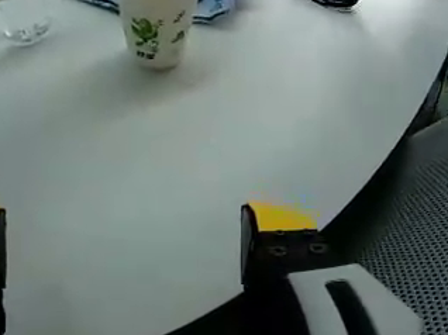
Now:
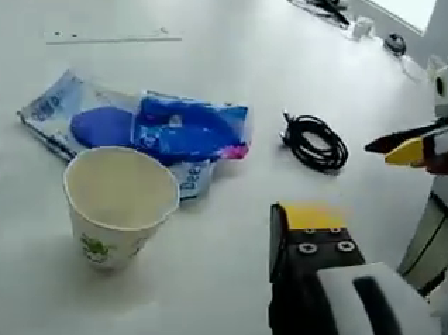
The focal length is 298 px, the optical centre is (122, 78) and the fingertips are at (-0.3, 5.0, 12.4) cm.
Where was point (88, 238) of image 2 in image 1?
[137, 22]
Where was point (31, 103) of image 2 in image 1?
out of view
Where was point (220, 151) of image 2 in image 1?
out of view
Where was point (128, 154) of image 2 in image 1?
out of view
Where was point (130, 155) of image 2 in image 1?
out of view
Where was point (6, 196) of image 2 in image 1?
[61, 42]
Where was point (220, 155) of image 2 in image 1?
out of view
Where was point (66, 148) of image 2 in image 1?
out of view
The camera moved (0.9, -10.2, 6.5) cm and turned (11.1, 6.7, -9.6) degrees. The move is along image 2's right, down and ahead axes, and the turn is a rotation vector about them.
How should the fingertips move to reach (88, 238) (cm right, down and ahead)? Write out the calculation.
In image 1: (137, 22)
Lens distortion: too large to triangulate
Estimated depth ≈ 17.1 cm
Right of the camera ≈ -2.2 cm
Down from the camera ≈ 10.3 cm
From the fingertips = (right, down, depth) - fingertips = (-2.2, 10.3, 17.1) - (-0.3, 5.0, 12.4) = (-1.9, 5.3, 4.7) cm
Is that point where the fingertips would close? no
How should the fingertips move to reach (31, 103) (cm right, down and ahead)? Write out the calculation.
In image 1: out of view, so can't triangulate
Estimated depth ≈ 32.2 cm
Right of the camera ≈ -10.2 cm
Down from the camera ≈ 2.8 cm
From the fingertips = (right, down, depth) - fingertips = (-10.2, 2.8, 32.2) - (-0.3, 5.0, 12.4) = (-9.9, -2.2, 19.8) cm
Is that point where the fingertips would close? no
